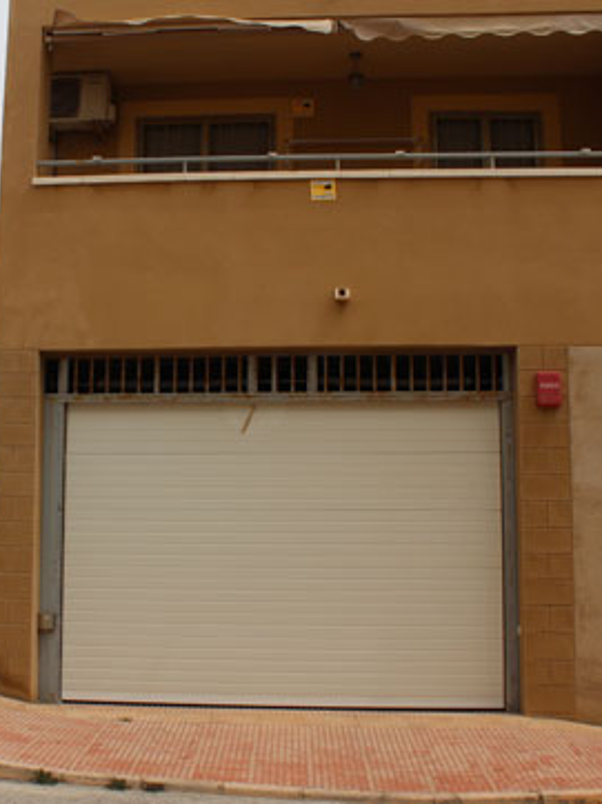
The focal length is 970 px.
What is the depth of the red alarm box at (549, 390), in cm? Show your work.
Edge pixels: (549, 370), (549, 409)
Actual size ≈ 36.4 cm
Size in pixels = 409 − 370 = 39 px
Depth = focal length × actual size ÷ size in pixels = 970 × 36.4 ÷ 39 = 905.3 cm
